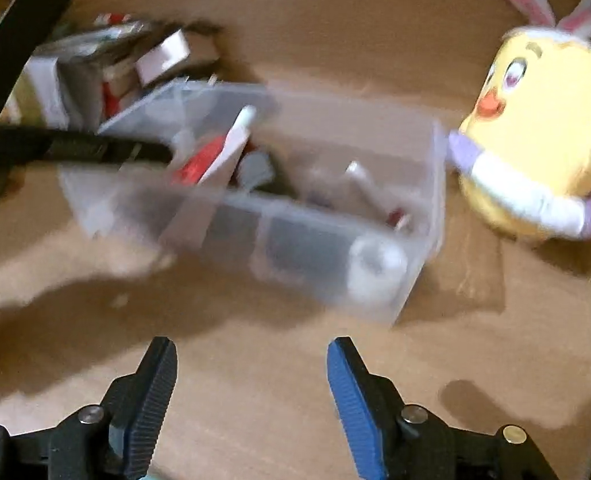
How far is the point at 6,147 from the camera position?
111 mm

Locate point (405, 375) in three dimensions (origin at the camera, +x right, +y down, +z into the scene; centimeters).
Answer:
(6.5, 7.6, 18.7)

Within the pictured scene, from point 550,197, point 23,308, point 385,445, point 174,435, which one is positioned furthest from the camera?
point 23,308

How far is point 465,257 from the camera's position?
10.11 inches

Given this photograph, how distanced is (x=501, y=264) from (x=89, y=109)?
1.498 ft

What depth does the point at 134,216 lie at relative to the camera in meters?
0.23

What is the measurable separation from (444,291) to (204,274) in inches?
6.66

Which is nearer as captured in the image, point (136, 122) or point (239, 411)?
point (239, 411)

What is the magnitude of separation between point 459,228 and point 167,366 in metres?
0.26

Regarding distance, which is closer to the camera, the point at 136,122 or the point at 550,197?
the point at 550,197

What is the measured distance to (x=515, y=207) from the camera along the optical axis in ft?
0.65

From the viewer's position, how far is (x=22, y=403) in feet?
0.51

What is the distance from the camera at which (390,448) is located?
0.07 metres

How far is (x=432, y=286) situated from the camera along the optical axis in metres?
0.23

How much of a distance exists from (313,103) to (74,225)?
241 mm

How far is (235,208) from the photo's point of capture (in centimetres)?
18.5

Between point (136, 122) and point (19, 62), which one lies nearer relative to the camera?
point (19, 62)

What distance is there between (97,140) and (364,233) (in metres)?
0.14

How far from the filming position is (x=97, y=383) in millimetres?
174

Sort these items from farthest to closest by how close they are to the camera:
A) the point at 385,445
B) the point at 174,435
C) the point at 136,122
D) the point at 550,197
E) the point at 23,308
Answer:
1. the point at 136,122
2. the point at 23,308
3. the point at 550,197
4. the point at 174,435
5. the point at 385,445

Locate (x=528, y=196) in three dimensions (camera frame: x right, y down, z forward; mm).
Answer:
(150, -29, 191)

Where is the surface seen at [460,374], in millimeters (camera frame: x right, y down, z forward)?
(102, 78, 186)

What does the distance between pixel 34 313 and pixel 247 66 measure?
0.36 m
